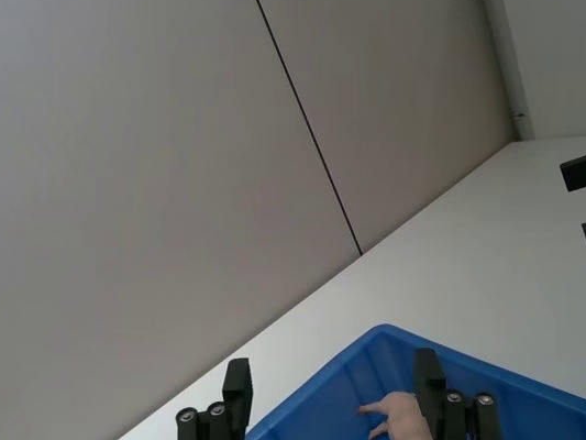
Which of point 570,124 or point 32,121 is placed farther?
point 570,124

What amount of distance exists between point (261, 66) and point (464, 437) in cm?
50.1

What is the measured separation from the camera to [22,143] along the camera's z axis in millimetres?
423

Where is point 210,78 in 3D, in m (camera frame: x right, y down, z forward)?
(-0.098, -0.168, 0.519)

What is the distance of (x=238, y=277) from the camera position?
0.55 m

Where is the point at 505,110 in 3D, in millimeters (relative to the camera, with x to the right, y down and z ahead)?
(404, -208, 807)

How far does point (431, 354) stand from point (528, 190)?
54.8cm

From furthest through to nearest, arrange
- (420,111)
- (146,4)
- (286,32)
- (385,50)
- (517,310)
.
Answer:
1. (420,111)
2. (385,50)
3. (286,32)
4. (146,4)
5. (517,310)

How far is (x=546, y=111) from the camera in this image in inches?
29.13

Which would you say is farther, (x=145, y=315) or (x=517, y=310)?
(x=145, y=315)

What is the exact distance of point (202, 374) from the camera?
20.76 inches

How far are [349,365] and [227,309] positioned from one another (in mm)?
244

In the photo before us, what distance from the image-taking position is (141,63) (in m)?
0.48

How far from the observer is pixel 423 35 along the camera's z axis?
0.69 meters

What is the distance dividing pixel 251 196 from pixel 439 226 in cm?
28.1

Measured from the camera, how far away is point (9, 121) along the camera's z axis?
0.42 m

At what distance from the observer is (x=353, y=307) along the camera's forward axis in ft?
1.73

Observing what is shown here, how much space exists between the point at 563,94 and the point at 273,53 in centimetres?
50.0

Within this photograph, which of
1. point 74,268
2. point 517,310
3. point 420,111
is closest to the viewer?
point 517,310

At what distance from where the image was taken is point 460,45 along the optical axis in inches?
28.78

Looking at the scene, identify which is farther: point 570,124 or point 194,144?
point 570,124

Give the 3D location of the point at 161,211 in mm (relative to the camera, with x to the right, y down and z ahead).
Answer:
(-149, -9, 495)

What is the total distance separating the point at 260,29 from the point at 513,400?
49.0 centimetres
